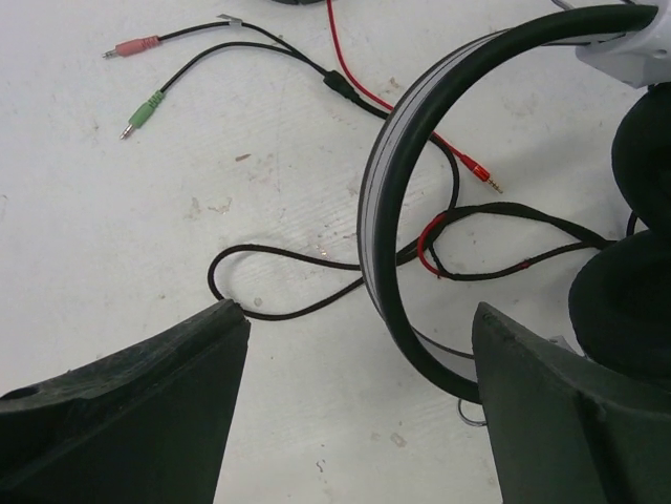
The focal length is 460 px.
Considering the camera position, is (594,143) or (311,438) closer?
(594,143)

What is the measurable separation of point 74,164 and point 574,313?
1.239ft

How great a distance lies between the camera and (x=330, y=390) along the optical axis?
0.34 m

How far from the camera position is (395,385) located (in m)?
0.33

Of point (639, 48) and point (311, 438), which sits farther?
point (311, 438)

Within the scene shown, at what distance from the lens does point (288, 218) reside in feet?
1.13

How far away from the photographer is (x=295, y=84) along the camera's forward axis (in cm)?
34.6

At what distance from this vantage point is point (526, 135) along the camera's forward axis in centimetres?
31.4

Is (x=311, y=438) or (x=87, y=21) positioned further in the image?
(x=87, y=21)

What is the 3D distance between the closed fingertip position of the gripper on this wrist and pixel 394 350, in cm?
19.1

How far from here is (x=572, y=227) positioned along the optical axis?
1.003 feet

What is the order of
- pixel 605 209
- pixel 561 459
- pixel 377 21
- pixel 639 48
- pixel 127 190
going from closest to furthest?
pixel 561 459, pixel 639 48, pixel 605 209, pixel 377 21, pixel 127 190

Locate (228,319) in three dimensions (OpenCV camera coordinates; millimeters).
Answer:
(-30, 19, 131)

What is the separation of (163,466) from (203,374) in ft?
0.08

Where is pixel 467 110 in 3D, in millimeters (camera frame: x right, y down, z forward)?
(95, -102, 322)

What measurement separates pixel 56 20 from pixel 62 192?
0.14 m

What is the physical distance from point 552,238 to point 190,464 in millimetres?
282

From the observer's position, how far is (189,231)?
1.179ft

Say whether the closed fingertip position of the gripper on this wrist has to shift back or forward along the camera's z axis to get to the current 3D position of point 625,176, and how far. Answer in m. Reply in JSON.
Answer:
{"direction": "forward", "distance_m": 0.029}

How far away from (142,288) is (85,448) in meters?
0.32

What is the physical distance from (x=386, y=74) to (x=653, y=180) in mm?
212

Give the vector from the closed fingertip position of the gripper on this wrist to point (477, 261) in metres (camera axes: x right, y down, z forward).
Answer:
(0.096, -0.012, 0.170)

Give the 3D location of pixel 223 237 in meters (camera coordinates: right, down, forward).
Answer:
(-0.084, -0.011, 0.354)

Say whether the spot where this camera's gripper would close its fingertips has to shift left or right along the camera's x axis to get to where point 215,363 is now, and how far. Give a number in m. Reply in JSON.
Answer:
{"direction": "left", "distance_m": 0.038}

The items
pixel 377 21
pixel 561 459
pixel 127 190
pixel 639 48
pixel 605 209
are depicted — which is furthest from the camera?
pixel 127 190

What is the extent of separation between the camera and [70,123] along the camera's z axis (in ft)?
1.24

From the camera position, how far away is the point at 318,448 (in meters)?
0.34
